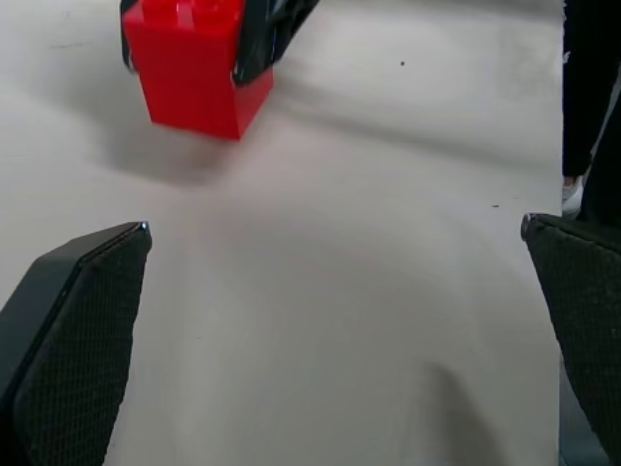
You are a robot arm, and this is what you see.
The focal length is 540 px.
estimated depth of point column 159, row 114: 167 millimetres
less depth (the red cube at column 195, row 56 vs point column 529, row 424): Point column 529, row 424
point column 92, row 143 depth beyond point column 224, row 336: 53 millimetres
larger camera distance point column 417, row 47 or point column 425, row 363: Point column 417, row 47
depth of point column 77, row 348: 69 millimetres
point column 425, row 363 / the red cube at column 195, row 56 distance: 98 millimetres
